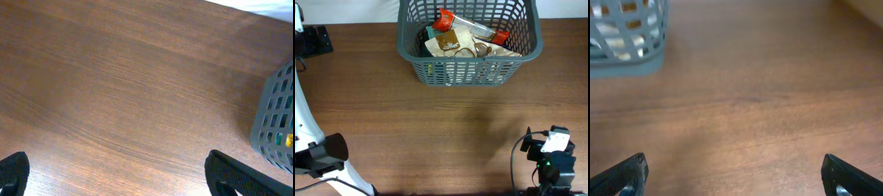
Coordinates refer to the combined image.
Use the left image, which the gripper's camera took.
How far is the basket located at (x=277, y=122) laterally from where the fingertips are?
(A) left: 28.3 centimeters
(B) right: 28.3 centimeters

(B) right: 28.3 centimeters

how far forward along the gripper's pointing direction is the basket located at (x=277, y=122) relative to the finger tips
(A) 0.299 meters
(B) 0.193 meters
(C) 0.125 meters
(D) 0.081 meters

(B) 0.193 meters

